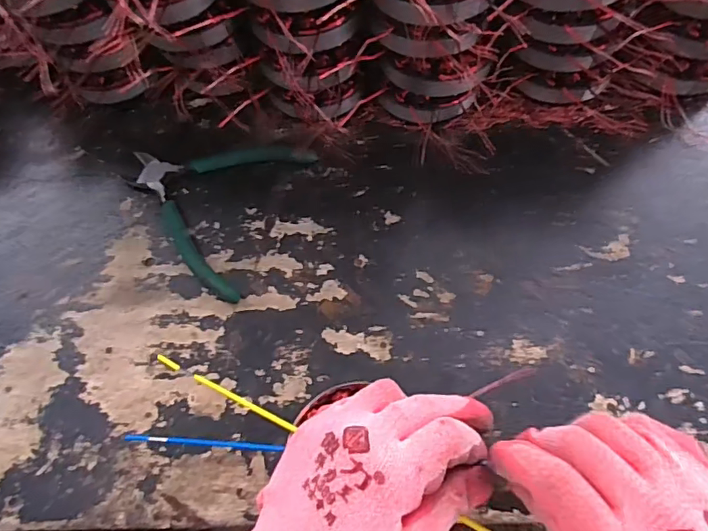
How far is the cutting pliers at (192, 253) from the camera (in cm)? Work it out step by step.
Edges: (136, 157), (317, 157)
Actual size parallel to the image plane ~ 14.1 cm
Size in pixels = 317 - 136 = 181 px
Focal length ~ 500 px
Depth = focal length * actual size / size in pixels = 500 * 14.1 / 181 = 39.0 cm
